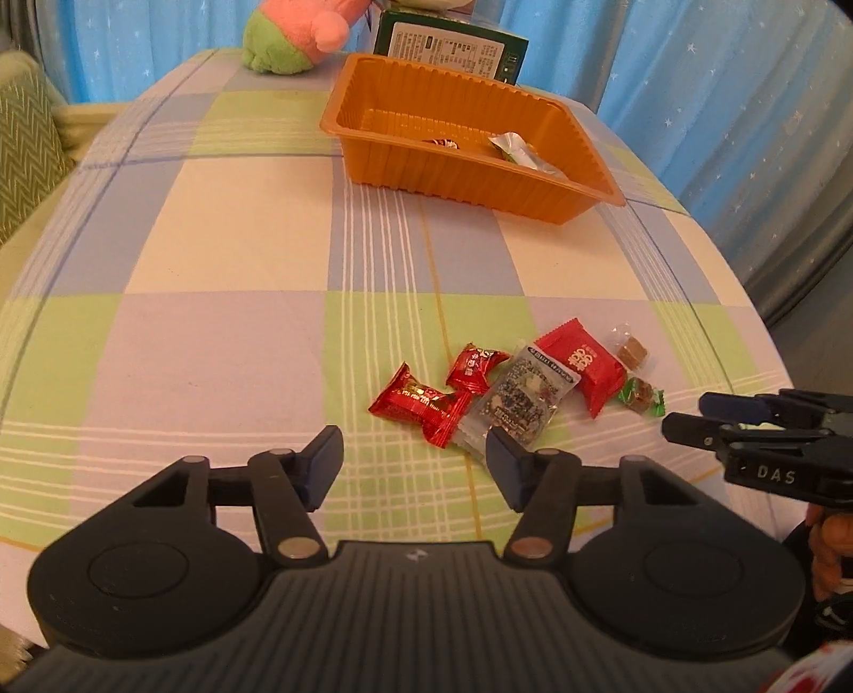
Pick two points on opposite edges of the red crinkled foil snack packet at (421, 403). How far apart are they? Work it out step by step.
Real size ≈ 4.3 cm
Edges: (386, 385), (458, 422)
Apparent size = sqrt((458 - 386)^2 + (422 - 385)^2) = 81 px
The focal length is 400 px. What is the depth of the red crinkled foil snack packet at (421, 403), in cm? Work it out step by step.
Distance = focal length * real size / apparent size = 400 * 4.3 / 81 = 21.2 cm
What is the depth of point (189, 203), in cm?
27.6
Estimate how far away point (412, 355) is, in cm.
24.3
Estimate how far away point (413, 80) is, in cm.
39.0
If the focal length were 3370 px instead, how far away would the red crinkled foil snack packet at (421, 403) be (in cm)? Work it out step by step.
Distance = focal length * real size / apparent size = 3370 * 4.3 / 81 = 178.9 cm
